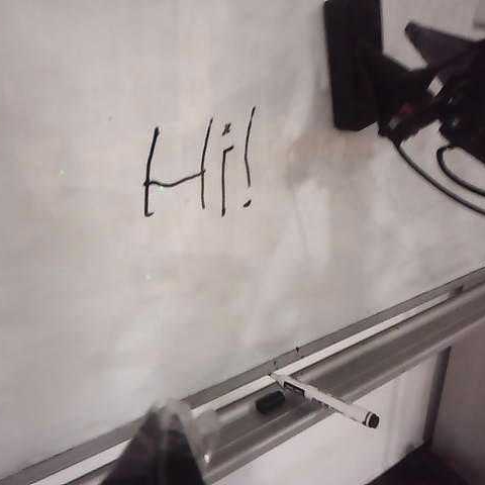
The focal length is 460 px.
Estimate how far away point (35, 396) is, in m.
0.387
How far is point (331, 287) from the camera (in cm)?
56.8
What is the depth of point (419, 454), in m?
1.575
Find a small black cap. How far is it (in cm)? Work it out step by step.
Position in the image: (269, 401)
Endpoints: (257, 409), (283, 394)
Span in pixels = sqrt((283 - 257)^2 + (409 - 394)^2) = 30 px
Actual span: about 3.6 cm
Distance from the camera = focal length * actual span / span in pixels = 460 * 3.6 / 30 = 55.2 cm
